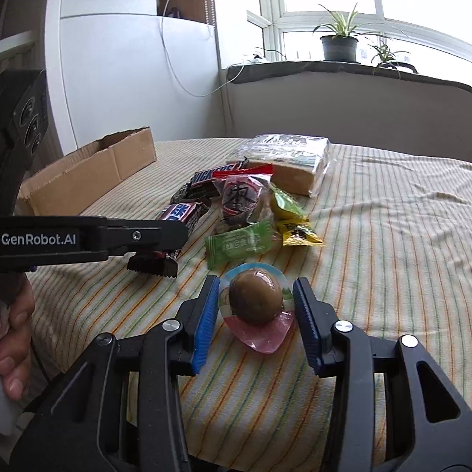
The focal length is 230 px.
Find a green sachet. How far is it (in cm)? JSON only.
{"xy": [252, 240], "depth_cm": 14.7}
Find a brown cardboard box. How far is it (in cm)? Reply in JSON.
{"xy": [64, 188], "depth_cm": 20.3}
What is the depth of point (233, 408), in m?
0.075
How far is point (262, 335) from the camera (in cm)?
9.8
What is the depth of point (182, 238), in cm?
14.1
